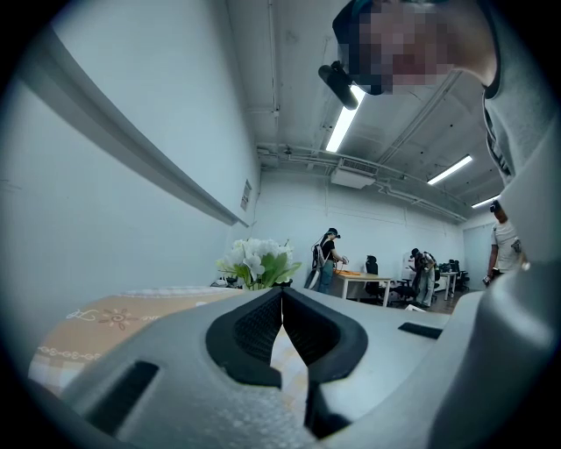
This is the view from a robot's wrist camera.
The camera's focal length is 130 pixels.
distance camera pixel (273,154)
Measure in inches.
106.5 inches
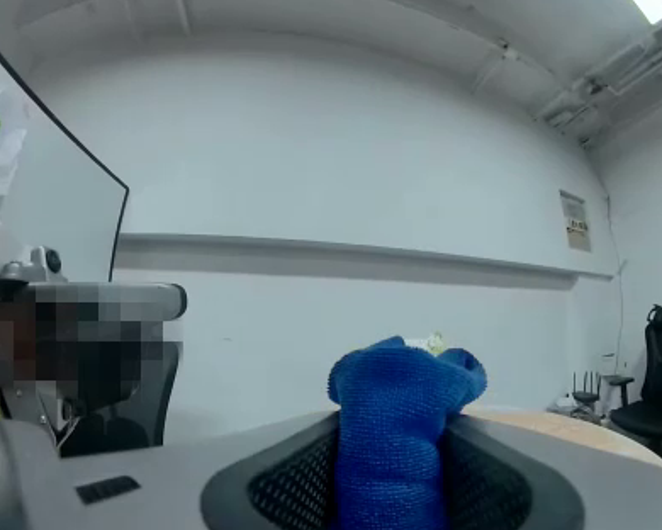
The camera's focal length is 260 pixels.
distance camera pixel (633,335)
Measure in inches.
49.2 inches
